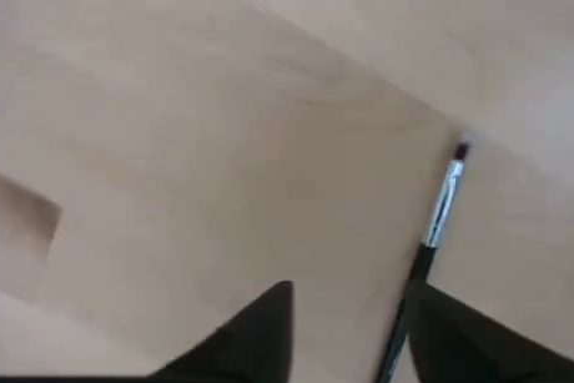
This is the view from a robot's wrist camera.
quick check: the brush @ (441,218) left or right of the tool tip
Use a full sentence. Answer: In this image, the brush @ (441,218) sits on the gripper's right.
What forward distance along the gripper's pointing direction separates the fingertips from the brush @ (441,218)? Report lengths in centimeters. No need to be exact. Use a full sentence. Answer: The approach depth from the fingertips to the brush @ (441,218) is about 4 cm.
